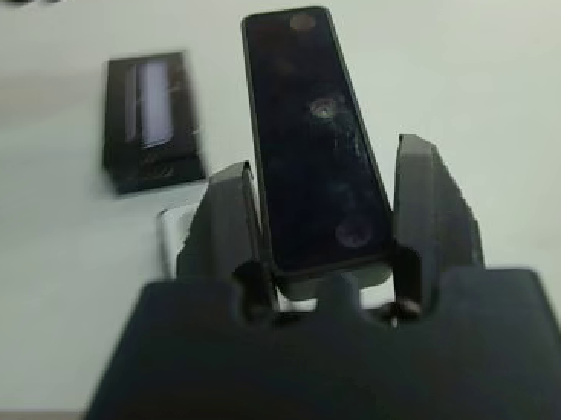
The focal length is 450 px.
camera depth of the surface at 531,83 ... 32.6cm
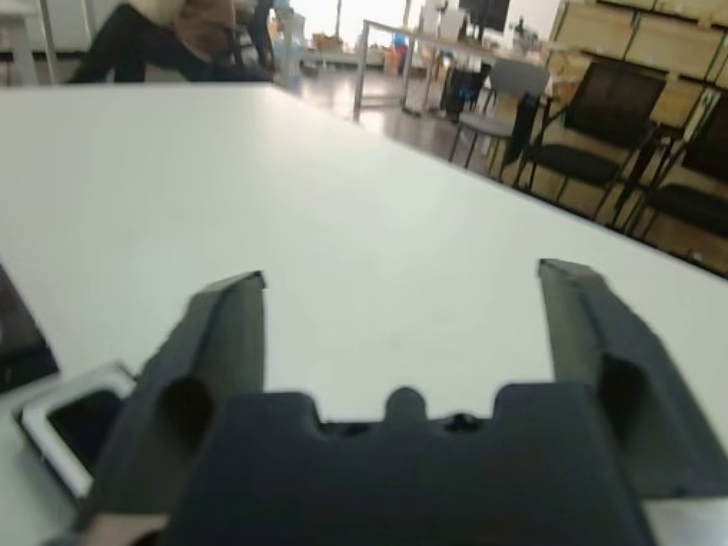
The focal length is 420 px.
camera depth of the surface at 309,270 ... 36.8cm
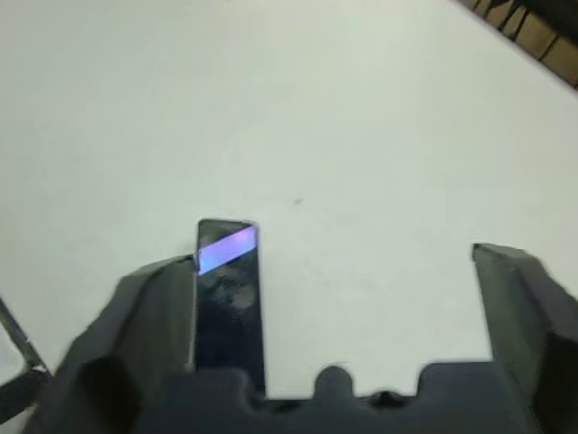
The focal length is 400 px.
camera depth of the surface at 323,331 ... 18.8cm
